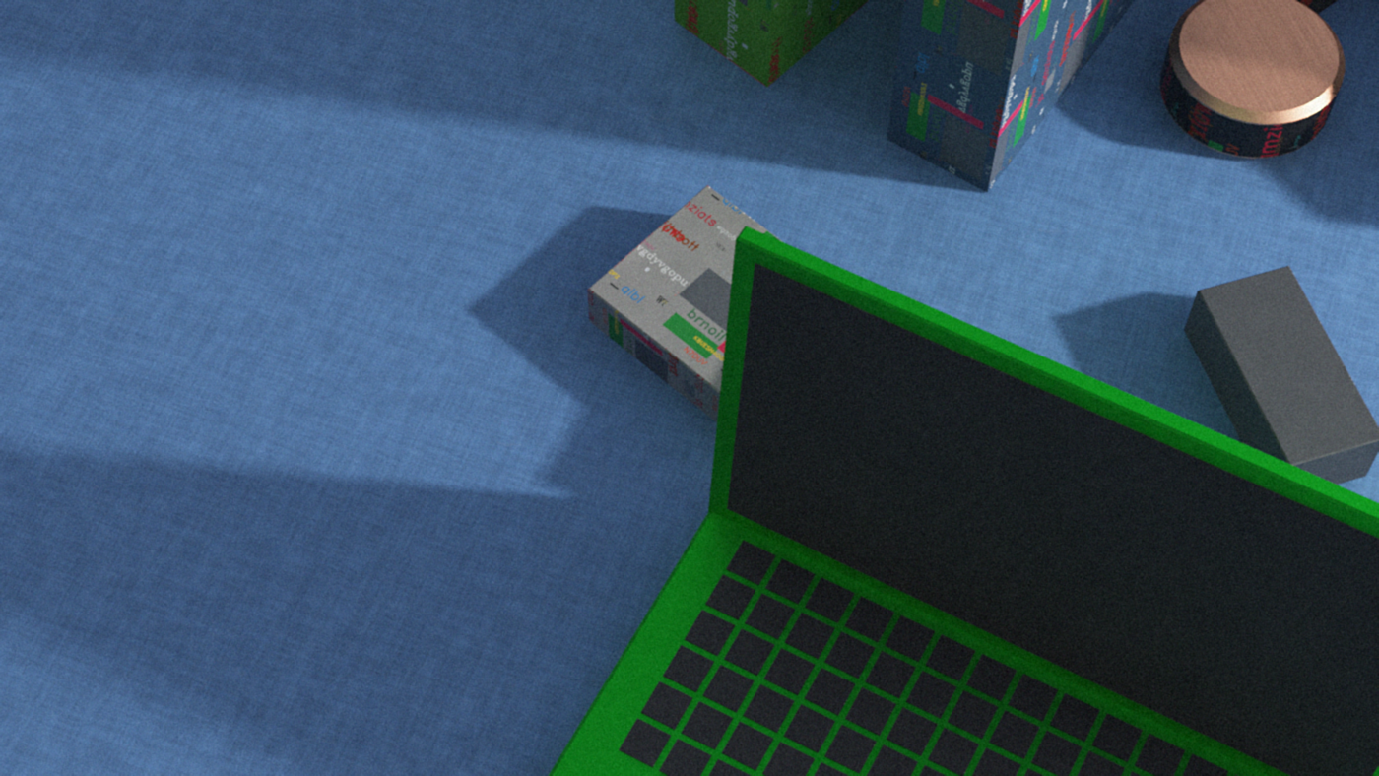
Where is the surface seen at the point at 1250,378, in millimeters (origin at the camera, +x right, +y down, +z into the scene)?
(249, -4, 1012)

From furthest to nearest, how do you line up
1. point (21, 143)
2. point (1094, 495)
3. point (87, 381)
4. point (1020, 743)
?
point (21, 143) → point (87, 381) → point (1020, 743) → point (1094, 495)

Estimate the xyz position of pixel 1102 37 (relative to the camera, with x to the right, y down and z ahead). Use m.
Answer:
(0.208, -0.177, 1.151)

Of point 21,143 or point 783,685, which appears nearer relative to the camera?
point 783,685

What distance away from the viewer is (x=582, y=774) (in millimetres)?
937

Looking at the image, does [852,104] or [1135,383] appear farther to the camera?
[852,104]

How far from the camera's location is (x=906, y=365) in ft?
2.813

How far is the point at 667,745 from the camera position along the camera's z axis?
0.944 m

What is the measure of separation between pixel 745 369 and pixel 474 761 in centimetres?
20.2

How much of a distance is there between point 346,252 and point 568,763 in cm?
28.8

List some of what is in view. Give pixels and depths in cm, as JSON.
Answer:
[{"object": "block", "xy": [1282, 375], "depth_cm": 101.3}]

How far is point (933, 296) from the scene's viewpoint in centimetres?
107.6

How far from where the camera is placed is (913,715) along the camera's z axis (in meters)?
0.950

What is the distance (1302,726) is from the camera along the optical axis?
900 millimetres

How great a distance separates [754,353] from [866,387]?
1.93 inches

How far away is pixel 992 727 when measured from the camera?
948mm

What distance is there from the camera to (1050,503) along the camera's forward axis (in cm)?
87.6

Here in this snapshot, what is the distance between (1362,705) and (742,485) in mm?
268
